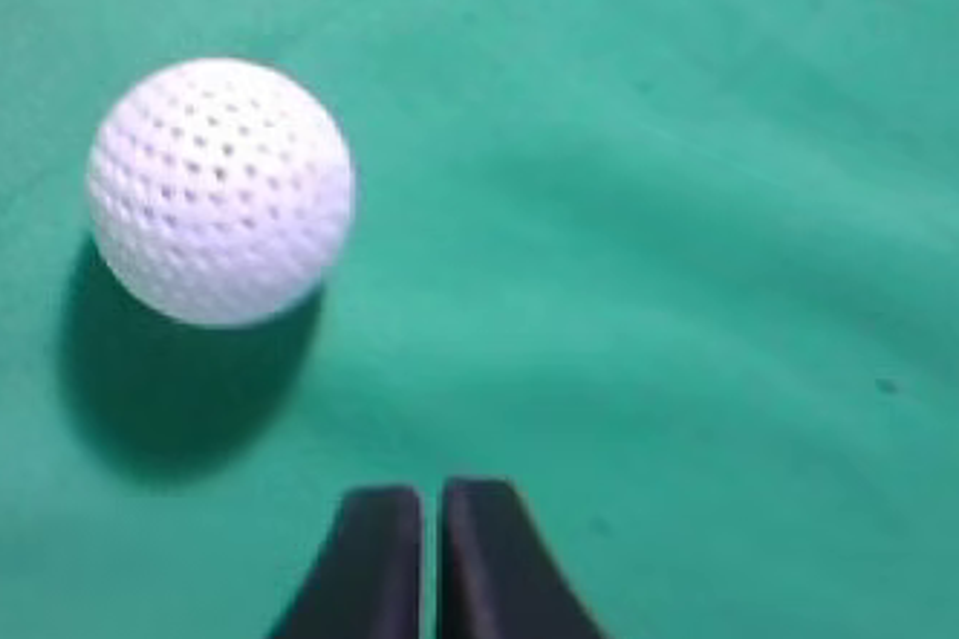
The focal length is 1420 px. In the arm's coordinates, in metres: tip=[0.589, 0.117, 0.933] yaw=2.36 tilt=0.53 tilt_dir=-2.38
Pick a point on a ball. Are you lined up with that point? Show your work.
Ball: pixel (218, 172)
Spot straight below the gripper: (418, 526)
Error right in the image ≈ -0.029 m
Error up in the image ≈ 0.050 m
Image right, in the arm's axes = (cos(yaw), sin(yaw)) = (cos(2.36), sin(2.36)) = (-0.710, 0.704)
Image up, in the arm's axes = (-sin(yaw), cos(yaw)) = (-0.704, -0.710)
Move = error right × image right + error up × image up = -0.029 × (-0.710, 0.704) + 0.050 × (-0.704, -0.710) = (-0.015, -0.056) m
New position = tip + move = (0.589, 0.117) + (-0.015, -0.056) = (0.574, 0.061) m
Distance to move = √((-0.015)² + (-0.056)²) = 0.058 m
Lined up (within 0.02 m)? 0.058 ≥ 0.02, so no
